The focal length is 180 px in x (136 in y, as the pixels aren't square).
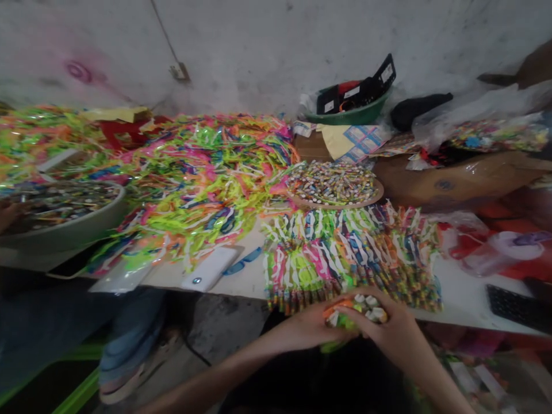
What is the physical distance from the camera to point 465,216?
600mm

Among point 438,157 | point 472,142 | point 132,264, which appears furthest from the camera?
point 132,264

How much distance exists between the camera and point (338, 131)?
683 millimetres

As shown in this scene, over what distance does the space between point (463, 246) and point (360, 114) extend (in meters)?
0.702

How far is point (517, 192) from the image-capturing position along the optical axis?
22.33 inches

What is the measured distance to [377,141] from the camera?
0.682 meters

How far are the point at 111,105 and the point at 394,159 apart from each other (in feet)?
4.562

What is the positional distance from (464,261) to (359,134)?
0.681m

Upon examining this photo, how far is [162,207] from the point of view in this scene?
772 millimetres

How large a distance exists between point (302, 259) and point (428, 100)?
85.2 cm

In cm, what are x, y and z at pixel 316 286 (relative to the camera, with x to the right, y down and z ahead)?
(9.5, 24.1, 40.4)

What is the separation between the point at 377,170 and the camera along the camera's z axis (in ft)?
2.438

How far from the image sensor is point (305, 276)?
439 mm

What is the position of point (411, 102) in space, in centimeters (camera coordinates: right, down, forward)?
(50.8, -52.4, 59.7)

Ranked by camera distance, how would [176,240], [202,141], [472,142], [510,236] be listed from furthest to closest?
[202,141]
[176,240]
[472,142]
[510,236]

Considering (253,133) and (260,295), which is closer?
(260,295)

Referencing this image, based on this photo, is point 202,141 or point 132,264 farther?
point 202,141

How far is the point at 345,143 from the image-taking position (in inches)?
27.97

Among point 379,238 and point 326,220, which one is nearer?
point 379,238

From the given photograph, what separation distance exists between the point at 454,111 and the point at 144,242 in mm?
1061

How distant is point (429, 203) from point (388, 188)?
0.165 metres

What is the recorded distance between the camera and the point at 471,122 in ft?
1.451

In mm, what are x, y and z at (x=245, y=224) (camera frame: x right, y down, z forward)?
(-102, 84, 686)
